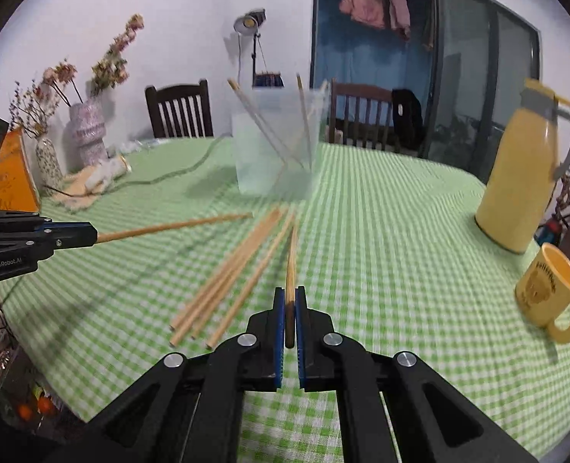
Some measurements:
1. I'd like the distance from the camera to the spot at 303,50. (in meters)
1.509m
2. I need to know if the spot at 457,245 is closer than 0.5m to the camera. Write 1 for yes and 0 for no.
1
3. What depth does the camera see the spot at 373,234 at? (in meters)
0.313m
4. Compute the depth of the spot at 307,322 in camera coordinates. (in meters)
0.085m
